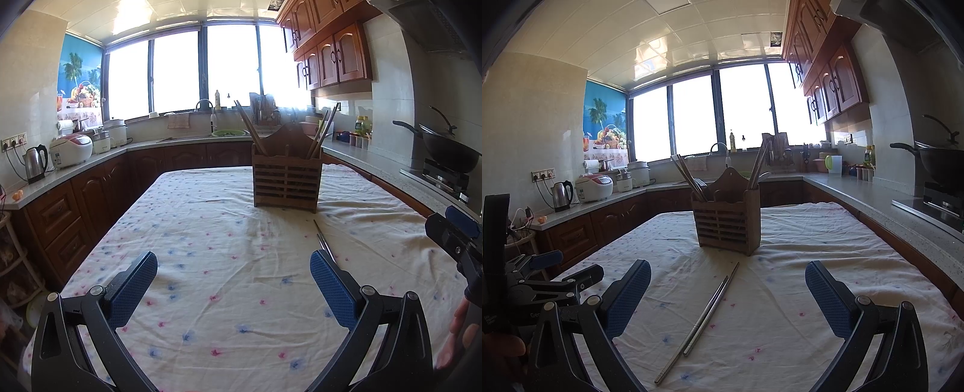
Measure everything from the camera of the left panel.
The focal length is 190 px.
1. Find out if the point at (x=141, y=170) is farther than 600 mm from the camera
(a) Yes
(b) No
a
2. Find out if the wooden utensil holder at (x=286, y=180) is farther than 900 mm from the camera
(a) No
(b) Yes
a
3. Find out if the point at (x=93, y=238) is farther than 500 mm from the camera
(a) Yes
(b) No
a
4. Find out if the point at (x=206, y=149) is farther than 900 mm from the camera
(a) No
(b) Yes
b
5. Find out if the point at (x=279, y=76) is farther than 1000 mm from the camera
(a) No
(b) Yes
b
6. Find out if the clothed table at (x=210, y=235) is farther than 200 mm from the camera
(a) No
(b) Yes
b
